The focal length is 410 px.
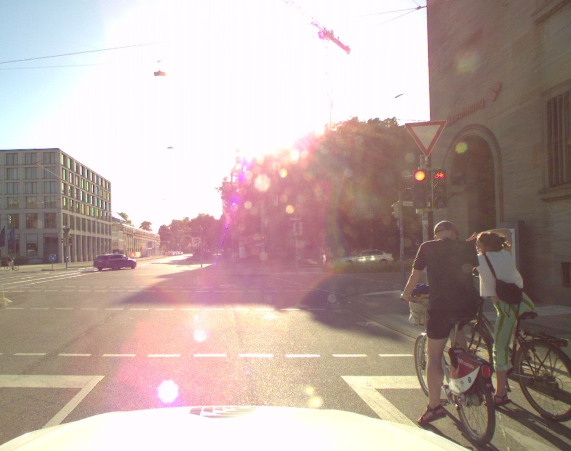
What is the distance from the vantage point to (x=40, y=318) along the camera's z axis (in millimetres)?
8757

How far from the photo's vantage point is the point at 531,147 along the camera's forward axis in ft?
36.4

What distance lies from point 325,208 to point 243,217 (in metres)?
9.58

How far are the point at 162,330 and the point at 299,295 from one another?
24.1 ft

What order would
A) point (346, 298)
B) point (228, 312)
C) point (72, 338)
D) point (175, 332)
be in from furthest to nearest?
point (346, 298), point (228, 312), point (175, 332), point (72, 338)

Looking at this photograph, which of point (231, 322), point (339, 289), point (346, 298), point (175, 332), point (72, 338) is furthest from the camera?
point (339, 289)

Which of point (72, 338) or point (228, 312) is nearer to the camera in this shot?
point (72, 338)

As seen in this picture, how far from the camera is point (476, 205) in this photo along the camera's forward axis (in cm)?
1506

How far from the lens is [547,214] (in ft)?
34.7

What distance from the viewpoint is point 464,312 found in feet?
12.6

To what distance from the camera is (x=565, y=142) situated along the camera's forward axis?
10124 millimetres

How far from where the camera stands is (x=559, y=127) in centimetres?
1036

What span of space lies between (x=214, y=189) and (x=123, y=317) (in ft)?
144

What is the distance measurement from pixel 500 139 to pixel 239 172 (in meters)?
45.1

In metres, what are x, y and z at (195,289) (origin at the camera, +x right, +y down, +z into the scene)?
(-3.83, 2.63, 16.43)

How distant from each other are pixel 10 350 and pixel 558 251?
445 inches

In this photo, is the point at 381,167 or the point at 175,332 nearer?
the point at 175,332

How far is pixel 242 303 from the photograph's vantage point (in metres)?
12.2

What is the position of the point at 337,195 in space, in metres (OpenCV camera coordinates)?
(4.77, -2.93, 43.57)

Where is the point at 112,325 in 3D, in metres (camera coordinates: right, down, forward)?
(-3.74, 2.10, 8.21)

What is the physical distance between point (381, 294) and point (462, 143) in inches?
210

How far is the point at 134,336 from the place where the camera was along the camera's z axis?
7150mm

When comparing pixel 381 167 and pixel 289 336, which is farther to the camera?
pixel 381 167
